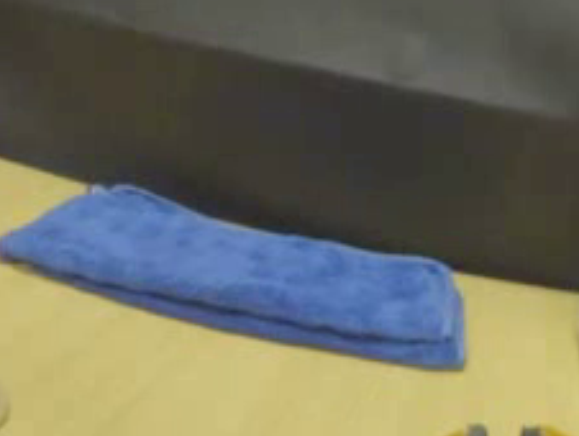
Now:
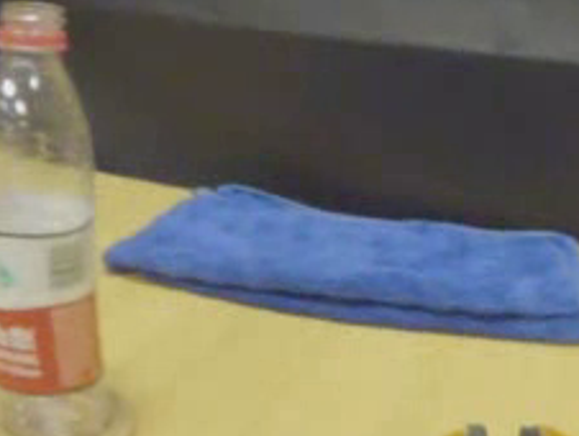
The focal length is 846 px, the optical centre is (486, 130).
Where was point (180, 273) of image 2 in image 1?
[63, 267]
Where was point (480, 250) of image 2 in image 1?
[355, 270]
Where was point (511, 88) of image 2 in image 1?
[396, 115]
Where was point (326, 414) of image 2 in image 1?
[182, 417]
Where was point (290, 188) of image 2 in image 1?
[179, 193]
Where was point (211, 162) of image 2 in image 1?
[105, 161]
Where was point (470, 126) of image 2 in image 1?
[354, 149]
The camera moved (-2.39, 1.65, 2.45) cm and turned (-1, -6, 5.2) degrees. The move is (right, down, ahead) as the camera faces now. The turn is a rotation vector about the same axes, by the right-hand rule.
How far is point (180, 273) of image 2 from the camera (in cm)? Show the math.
Match in image 1: (63, 267)
Lens distortion: too large to triangulate
Estimated depth: about 59.4 cm
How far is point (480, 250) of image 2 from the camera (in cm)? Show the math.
Match in image 1: (355, 270)
Lens distortion: too large to triangulate
Estimated depth: about 66.8 cm
